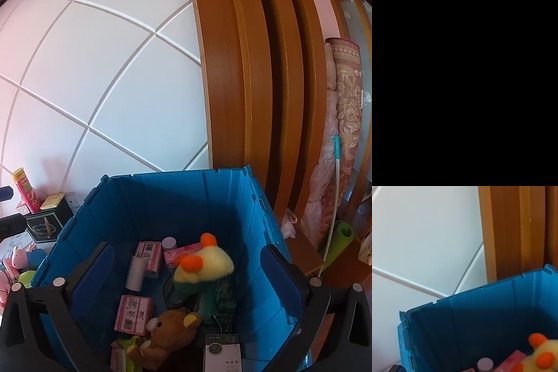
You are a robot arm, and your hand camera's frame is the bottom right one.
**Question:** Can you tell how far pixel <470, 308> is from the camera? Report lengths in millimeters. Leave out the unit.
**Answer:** 475

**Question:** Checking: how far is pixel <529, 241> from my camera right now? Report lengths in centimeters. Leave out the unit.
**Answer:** 63.2

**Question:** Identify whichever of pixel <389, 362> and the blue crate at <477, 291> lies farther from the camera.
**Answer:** pixel <389, 362>

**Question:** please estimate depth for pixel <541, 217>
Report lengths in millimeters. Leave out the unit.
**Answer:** 610

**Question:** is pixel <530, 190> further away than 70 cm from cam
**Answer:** no

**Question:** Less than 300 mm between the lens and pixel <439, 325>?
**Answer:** no

